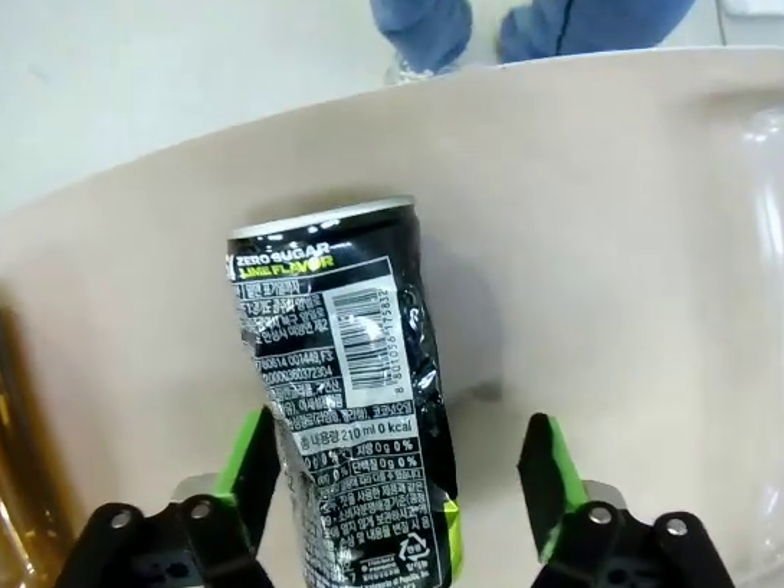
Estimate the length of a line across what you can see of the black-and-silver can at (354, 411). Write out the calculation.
Actual size ~ 4.2 cm
Endpoints: (276, 426), (441, 395)
Apparent size = sqrt((441 - 276)**2 + (426 - 395)**2) = 168 px
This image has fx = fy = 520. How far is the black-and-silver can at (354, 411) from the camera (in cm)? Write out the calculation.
Distance from the camera = focal length * actual size / apparent size = 520 * 4.2 / 168 = 13.0 cm
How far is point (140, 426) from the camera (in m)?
0.177
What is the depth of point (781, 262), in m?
0.151
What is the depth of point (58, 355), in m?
0.174
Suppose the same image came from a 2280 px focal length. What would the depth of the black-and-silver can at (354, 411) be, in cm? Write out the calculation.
Distance from the camera = focal length * actual size / apparent size = 2280 * 4.2 / 168 = 57.0 cm
